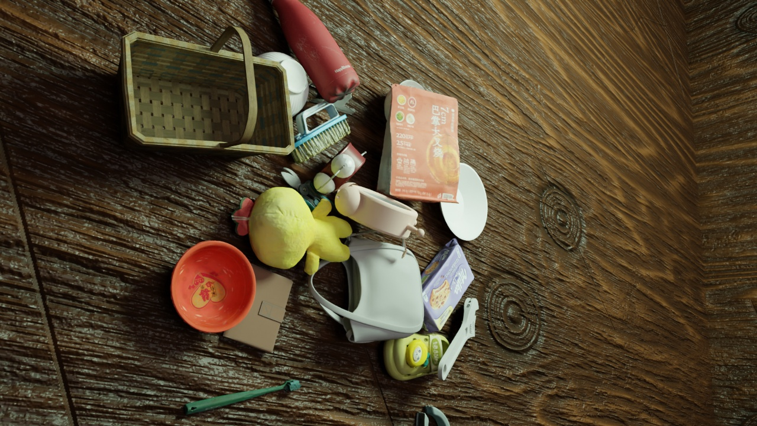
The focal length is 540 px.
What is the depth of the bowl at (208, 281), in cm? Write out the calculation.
Opposite edges: (213, 240), (213, 332)
Physical span across the view ≈ 13.3 cm
Span in pixels = 332 − 240 = 92 px
Depth = focal length × physical span ÷ span in pixels = 540 × 13.3 ÷ 92 = 78.1 cm
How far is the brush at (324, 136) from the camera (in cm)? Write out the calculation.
Opposite edges: (292, 151), (347, 117)
Physical span across the view ≈ 11.4 cm
Span in pixels = √((347 − 292)² + (151 − 117)²) = 65 px
Depth = focal length × physical span ÷ span in pixels = 540 × 11.4 ÷ 65 = 94.7 cm
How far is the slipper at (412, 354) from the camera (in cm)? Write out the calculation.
Opposite edges: (383, 360), (449, 344)
Physical span across the view ≈ 13.0 cm
Span in pixels = √((449 − 383)² + (360 − 344)²) = 68 px
Depth = focal length × physical span ÷ span in pixels = 540 × 13.0 ÷ 68 = 103.2 cm
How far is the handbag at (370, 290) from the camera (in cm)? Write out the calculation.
Opposite edges: (308, 288), (421, 288)
Physical span across the view ≈ 20.3 cm
Span in pixels = 421 − 308 = 113 px
Depth = focal length × physical span ÷ span in pixels = 540 × 20.3 ÷ 113 = 97.0 cm
